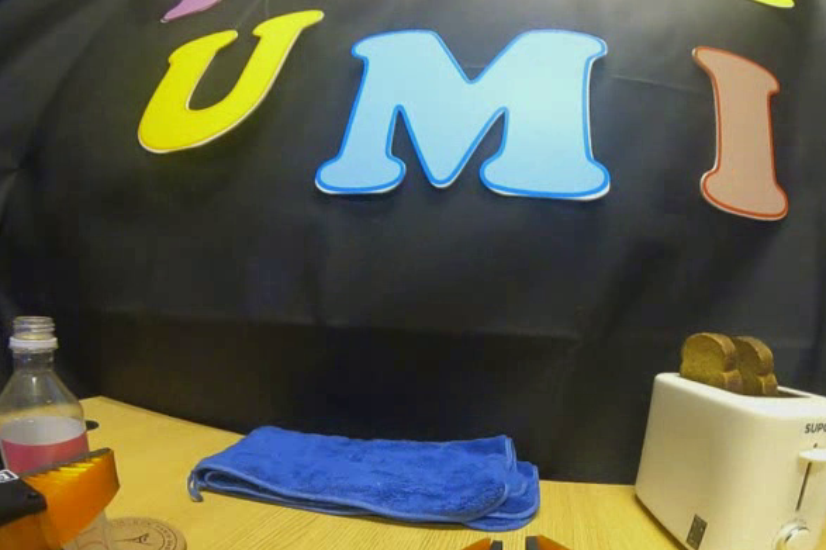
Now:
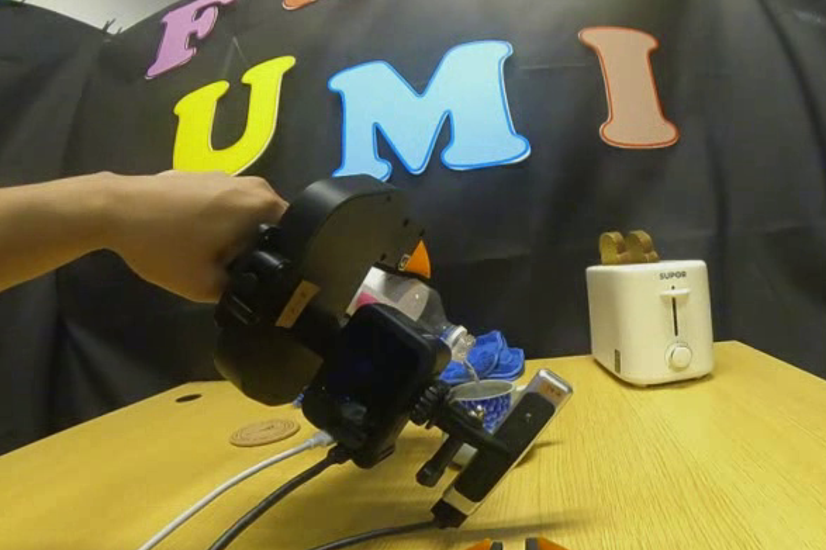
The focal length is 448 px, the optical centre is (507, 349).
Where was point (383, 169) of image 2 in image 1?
[393, 171]
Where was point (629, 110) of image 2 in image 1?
[738, 162]
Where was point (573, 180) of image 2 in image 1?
[654, 243]
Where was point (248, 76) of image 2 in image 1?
[262, 28]
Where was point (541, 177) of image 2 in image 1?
[612, 230]
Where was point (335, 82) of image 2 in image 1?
[362, 47]
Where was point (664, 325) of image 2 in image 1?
[787, 497]
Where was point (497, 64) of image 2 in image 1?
[584, 63]
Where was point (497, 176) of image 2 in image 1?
[553, 215]
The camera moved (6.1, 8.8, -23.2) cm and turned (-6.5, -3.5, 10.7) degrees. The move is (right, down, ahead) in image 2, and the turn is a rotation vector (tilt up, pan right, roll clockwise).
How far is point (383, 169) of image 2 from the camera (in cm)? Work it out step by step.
In image 1: (393, 171)
Lens distortion: too large to triangulate
Estimated depth ≈ 69.5 cm
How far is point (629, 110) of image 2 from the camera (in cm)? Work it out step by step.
In image 1: (738, 162)
Lens distortion: too large to triangulate
Estimated depth ≈ 67.3 cm
